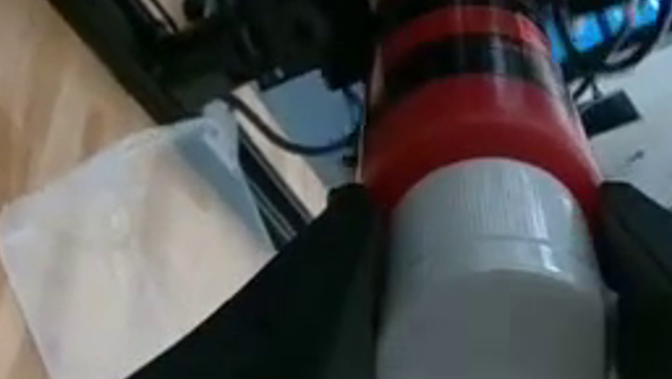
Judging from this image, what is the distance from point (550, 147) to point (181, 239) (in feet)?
1.771

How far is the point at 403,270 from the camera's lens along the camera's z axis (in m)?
0.091

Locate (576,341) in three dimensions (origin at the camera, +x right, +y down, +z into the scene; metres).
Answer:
(0.025, 0.015, 0.087)

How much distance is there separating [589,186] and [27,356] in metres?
0.388

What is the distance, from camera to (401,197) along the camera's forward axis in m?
0.102

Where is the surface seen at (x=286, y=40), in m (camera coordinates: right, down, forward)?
(-0.033, -0.105, 0.597)

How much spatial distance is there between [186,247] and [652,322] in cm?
55.8

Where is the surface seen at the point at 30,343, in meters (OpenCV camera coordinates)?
(-0.147, 0.073, 0.442)

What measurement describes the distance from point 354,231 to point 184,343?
27 mm

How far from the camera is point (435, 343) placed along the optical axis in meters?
0.089

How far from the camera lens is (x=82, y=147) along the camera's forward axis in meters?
0.547

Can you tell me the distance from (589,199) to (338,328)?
0.043 meters

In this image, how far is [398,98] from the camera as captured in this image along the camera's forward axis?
11.7 centimetres

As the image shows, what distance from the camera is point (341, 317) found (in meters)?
0.074

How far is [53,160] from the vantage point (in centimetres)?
51.2

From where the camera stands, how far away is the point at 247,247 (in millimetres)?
725

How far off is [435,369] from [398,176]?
24mm

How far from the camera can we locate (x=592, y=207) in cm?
10.0
